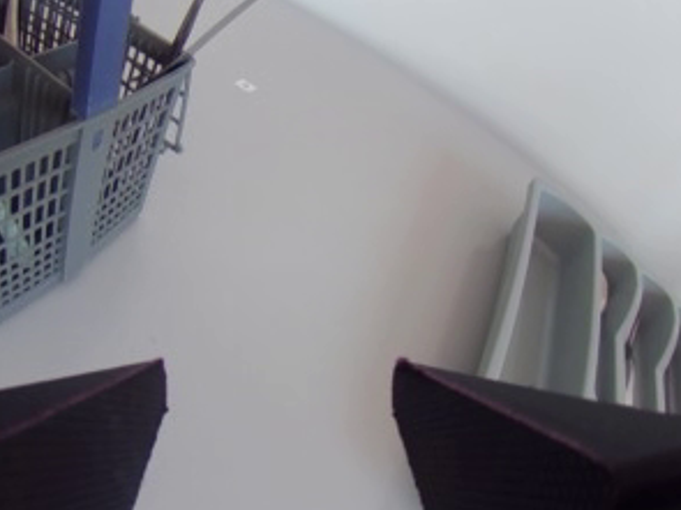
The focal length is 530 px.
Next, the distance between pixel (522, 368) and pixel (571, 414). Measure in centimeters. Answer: 35 centimetres
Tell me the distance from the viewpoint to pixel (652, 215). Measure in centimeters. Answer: 67 centimetres
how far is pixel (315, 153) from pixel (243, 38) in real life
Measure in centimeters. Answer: 20 centimetres
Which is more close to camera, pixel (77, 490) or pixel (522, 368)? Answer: Pixel (77, 490)
